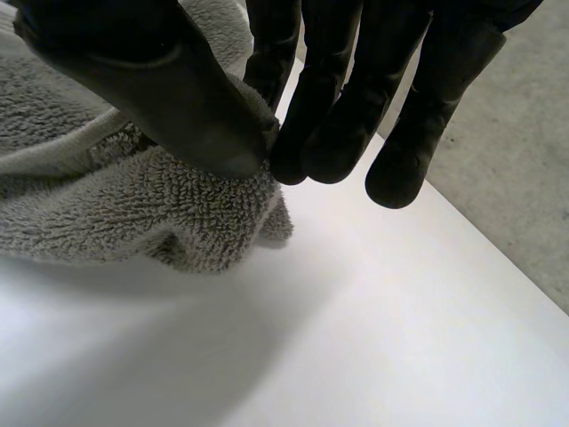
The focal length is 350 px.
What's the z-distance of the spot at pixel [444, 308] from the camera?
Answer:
348 millimetres
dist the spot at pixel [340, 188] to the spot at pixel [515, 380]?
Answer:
256 millimetres
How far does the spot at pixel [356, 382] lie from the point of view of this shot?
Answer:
229 millimetres
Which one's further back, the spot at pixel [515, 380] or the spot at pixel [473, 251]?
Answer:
The spot at pixel [473, 251]
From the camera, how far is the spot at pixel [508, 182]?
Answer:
555 millimetres
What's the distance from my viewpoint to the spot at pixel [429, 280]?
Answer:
370 millimetres
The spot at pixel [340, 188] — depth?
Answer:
409 millimetres
